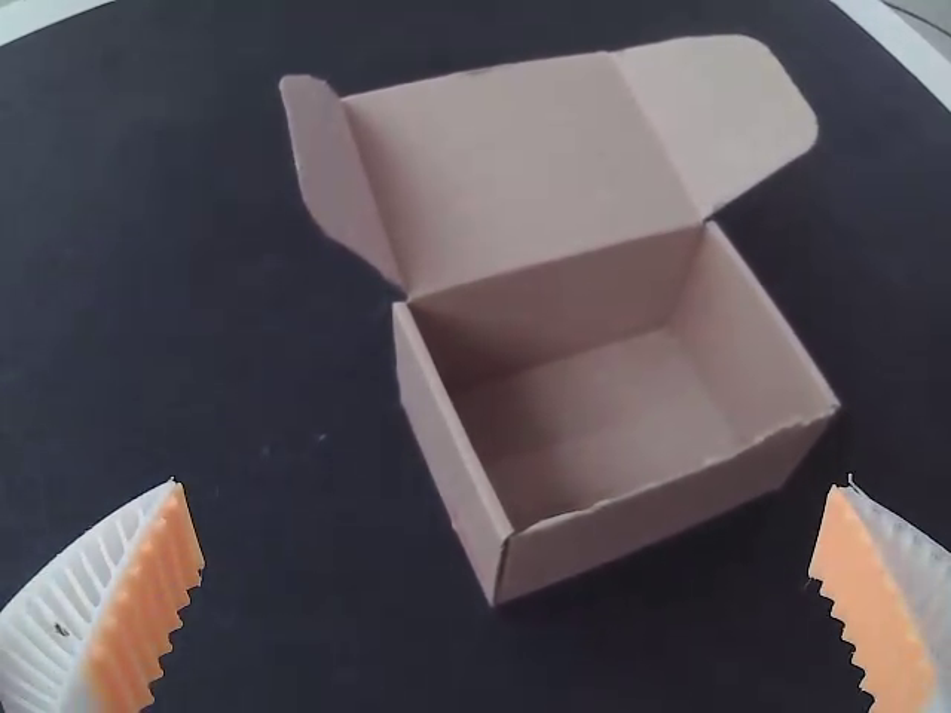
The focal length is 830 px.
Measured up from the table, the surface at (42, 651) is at 11.3 inches.
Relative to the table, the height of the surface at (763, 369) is 2.3 inches.
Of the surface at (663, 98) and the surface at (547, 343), the surface at (663, 98) is higher.
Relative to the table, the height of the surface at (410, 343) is 3.5 inches.
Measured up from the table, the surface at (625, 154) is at 4.0 inches.
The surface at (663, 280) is 1.9 inches above the table.
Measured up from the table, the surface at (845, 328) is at 0.0 inches.
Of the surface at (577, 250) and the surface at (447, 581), the surface at (577, 250) is higher.
